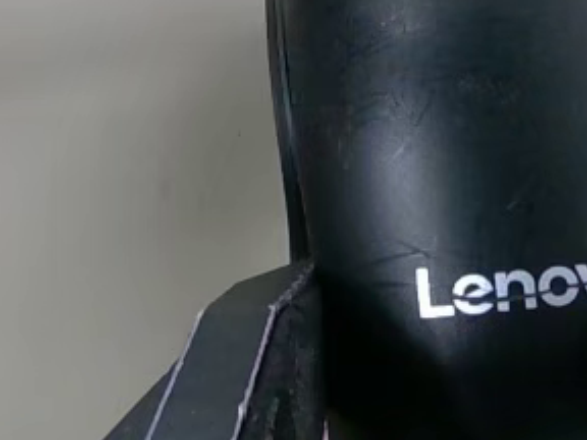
Question: the depth at the spot at pixel (x=418, y=243)? Tell me briefly.
Answer: The spot at pixel (x=418, y=243) sits about 86 millimeters away.

Question: How far does the spot at pixel (x=347, y=221) lie from the point of view of this shot? Tell me briefly.
Answer: I'd estimate 92 millimeters.

Question: What is the Euclidean distance between the spot at pixel (x=206, y=406) and the spot at pixel (x=557, y=308)? Tell me briefly.
Answer: Estimated: 38 millimeters.

